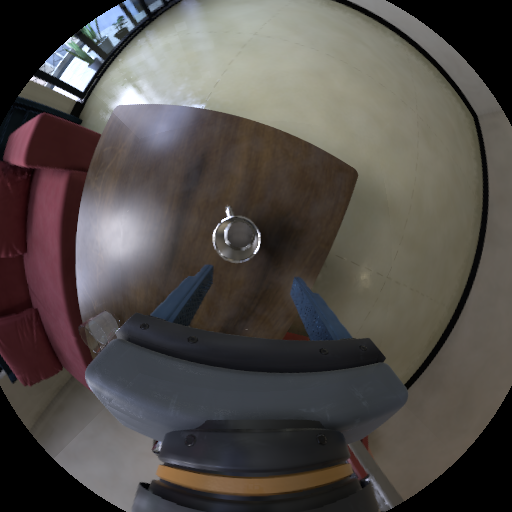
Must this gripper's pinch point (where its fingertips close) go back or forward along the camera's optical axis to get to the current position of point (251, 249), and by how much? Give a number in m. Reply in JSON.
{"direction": "forward", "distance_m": 0.045}

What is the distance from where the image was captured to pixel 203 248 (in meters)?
0.279

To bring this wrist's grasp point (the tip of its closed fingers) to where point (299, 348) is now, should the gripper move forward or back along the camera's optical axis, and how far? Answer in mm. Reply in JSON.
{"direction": "back", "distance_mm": 138}

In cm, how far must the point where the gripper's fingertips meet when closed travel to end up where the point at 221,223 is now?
8.2

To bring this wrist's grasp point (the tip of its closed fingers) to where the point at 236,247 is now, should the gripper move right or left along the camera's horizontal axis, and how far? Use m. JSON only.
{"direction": "left", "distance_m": 0.028}

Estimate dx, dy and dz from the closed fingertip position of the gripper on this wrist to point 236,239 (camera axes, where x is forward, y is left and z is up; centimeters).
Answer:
(6.9, 2.8, 5.6)

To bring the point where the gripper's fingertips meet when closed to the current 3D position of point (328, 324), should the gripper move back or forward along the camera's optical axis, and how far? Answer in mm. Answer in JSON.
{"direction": "back", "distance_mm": 97}

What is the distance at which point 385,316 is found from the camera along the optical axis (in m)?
0.834

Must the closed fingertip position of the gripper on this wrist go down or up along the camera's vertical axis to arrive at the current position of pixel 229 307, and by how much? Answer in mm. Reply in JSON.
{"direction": "down", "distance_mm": 65}

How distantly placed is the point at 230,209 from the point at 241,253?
0.067 meters

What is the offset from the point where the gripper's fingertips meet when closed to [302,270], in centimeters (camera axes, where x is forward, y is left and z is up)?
(8.4, -8.4, 0.4)

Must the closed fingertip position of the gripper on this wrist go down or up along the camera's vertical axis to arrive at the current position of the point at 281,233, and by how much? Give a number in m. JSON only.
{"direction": "up", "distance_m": 0.066}

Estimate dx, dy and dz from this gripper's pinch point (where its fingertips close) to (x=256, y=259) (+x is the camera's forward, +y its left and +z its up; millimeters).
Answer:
(78, -4, 24)

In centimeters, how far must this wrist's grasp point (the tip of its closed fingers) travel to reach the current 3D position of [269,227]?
10.3

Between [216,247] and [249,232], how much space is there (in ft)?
0.229

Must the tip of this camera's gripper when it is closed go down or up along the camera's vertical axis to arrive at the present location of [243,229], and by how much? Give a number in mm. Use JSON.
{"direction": "up", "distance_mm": 71}

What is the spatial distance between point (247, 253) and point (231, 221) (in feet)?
0.182

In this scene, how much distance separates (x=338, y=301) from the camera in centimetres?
79.2

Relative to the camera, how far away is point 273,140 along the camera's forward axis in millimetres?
238

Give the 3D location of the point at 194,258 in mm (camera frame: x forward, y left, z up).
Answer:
(282, 105, -4)
